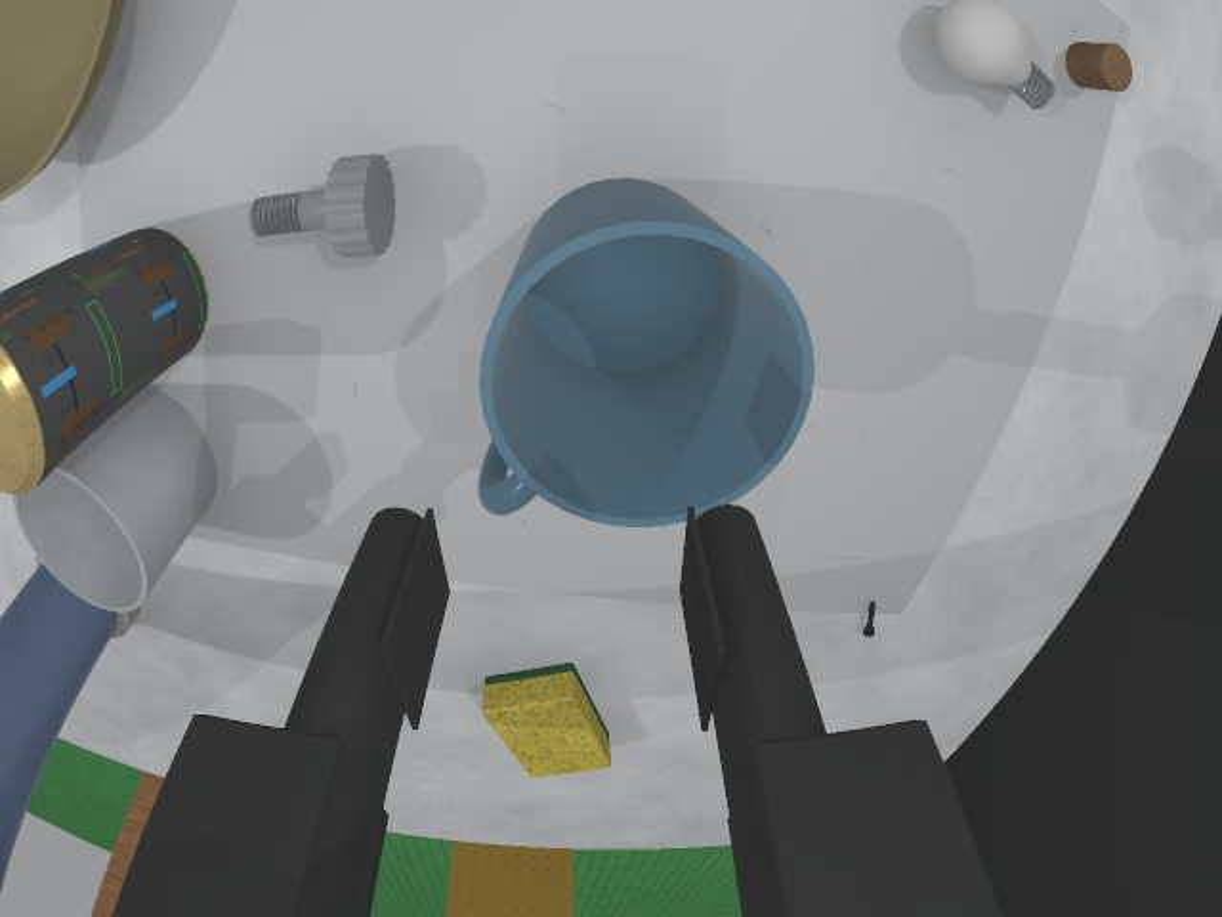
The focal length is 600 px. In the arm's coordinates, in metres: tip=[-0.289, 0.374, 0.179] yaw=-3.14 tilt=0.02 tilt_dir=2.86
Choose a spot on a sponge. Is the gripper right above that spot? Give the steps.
Sponge: pixel (547, 721)
Going straight down, the gripper lands at: (570, 300)
Offset right in the image ≈ -0.023 m
Offset up in the image ≈ -0.252 m
Image right, in the arm's axes = (cos(yaw), sin(yaw)) = (cos(-3.14), sin(-3.14)) = (-1.000, -0.002)
Image up, in the arm's axes = (-sin(yaw), cos(yaw)) = (0.002, -1.000)
Move = offset right × image right + offset up × image up = -0.023 × (-1.000, -0.002) + (-0.252) × (0.002, -1.000) = (0.022, 0.252) m
Target = tip + move = (-0.289, 0.374) + (0.022, 0.252) = (-0.267, 0.626) m
Distance to move = √(0.022² + 0.252²) = 0.253 m
Lined up (within 0.02 m)? 0.253 ≥ 0.02, so no
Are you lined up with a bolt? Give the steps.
Bolt: pixel (346, 209)
Going straight down, the gripper lands at: (570, 300)
Offset right in the image ≈ -0.075 m
Offset up in the image ≈ 0.047 m
Image right, in the arm's axes = (cos(yaw), sin(yaw)) = (cos(-3.14), sin(-3.14)) = (-1.000, -0.002)
Image up, in the arm's axes = (-sin(yaw), cos(yaw)) = (0.002, -1.000)
Move = offset right × image right + offset up × image up = -0.075 × (-1.000, -0.002) + 0.047 × (0.002, -1.000) = (0.075, -0.047) m
Target = tip + move = (-0.289, 0.374) + (0.075, -0.047) = (-0.214, 0.327) m
Distance to move = √(0.075² + (-0.047)²) = 0.089 m
Lined up (within 0.02 m)? 0.089 ≥ 0.02, so no
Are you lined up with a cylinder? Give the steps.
Cylinder: pixel (1098, 65)
Going straight down, the gripper lands at: (570, 300)
Offset right in the image ≈ 0.225 m
Offset up in the image ≈ 0.133 m
Image right, in the arm's axes = (cos(yaw), sin(yaw)) = (cos(-3.14), sin(-3.14)) = (-1.000, -0.002)
Image up, in the arm's axes = (-sin(yaw), cos(yaw)) = (0.002, -1.000)
Move = offset right × image right + offset up × image up = 0.225 × (-1.000, -0.002) + 0.133 × (0.002, -1.000) = (-0.225, -0.133) m
Target = tip + move = (-0.289, 0.374) + (-0.225, -0.133) = (-0.514, 0.241) m
Distance to move = √((-0.225)² + (-0.133)²) = 0.261 m
Lined up (within 0.02 m)? 0.261 ≥ 0.02, so no
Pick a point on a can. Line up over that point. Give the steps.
Can: pixel (90, 344)
Going straight down, the gripper lands at: (570, 300)
Offset right in the image ≈ -0.164 m
Offset up in the image ≈ 0.023 m, after correcting for the viewing angle (in raw pixels, the point is below the landing spot)
Image right, in the arm's axes = (cos(yaw), sin(yaw)) = (cos(-3.14), sin(-3.14)) = (-1.000, -0.002)
Image up, in the arm's axes = (-sin(yaw), cos(yaw)) = (0.002, -1.000)
Move = offset right × image right + offset up × image up = -0.164 × (-1.000, -0.002) + 0.023 × (0.002, -1.000) = (0.164, -0.023) m
Target = tip + move = (-0.289, 0.374) + (0.164, -0.023) = (-0.125, 0.351) m
Distance to move = √(0.164² + (-0.023)²) = 0.166 m
Lined up before moving (within 0.02 m)? 0.166 ≥ 0.02, so no
